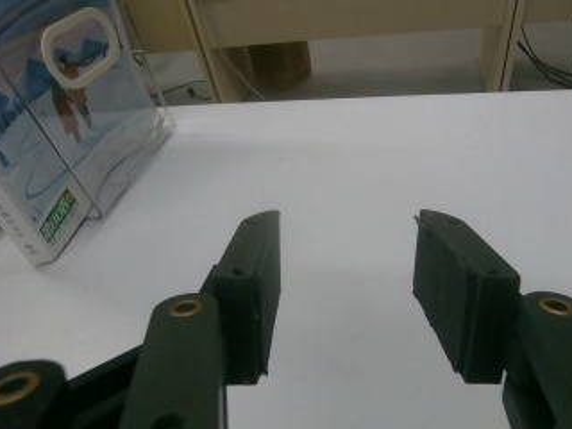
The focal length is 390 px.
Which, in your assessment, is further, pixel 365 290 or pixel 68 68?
pixel 68 68

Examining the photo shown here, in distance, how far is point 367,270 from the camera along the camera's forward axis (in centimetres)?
23.8

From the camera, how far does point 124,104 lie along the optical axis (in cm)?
36.1

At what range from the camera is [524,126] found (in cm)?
31.6

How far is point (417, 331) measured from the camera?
0.661 feet

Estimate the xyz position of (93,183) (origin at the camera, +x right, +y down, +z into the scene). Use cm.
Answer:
(-16.1, -2.6, 33.9)

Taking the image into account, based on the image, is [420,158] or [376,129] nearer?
[420,158]

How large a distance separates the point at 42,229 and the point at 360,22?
1415mm

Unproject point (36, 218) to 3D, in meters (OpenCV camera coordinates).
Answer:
(-0.174, 0.003, 0.284)

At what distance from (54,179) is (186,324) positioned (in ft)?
0.924

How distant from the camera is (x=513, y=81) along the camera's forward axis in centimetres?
162.2

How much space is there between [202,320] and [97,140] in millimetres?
314

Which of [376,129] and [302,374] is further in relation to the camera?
[376,129]

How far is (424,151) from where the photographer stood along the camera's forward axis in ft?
1.036

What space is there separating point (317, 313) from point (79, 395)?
168 mm

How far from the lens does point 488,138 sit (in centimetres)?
31.1

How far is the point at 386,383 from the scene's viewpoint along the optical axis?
18.6 cm
